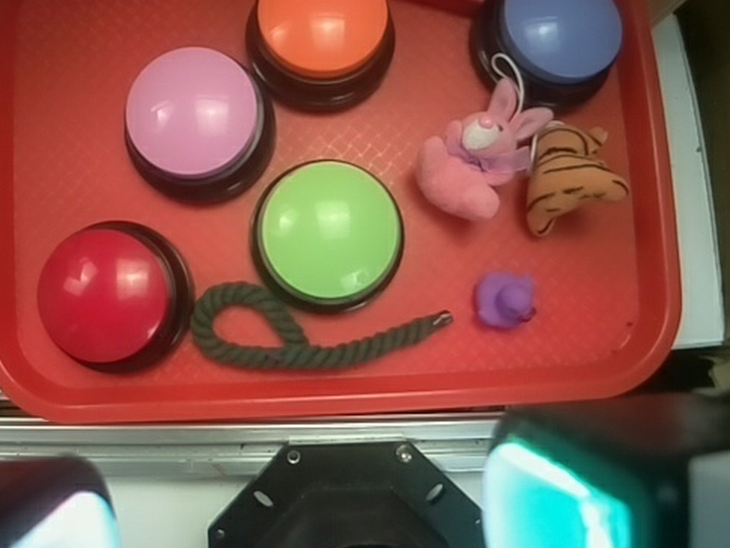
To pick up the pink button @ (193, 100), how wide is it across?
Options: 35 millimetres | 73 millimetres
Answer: 73 millimetres
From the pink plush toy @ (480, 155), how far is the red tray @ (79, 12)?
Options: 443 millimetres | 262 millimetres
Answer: 262 millimetres
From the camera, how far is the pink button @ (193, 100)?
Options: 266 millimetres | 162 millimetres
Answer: 266 millimetres
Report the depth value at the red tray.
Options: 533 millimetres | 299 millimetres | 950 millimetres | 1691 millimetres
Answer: 299 millimetres
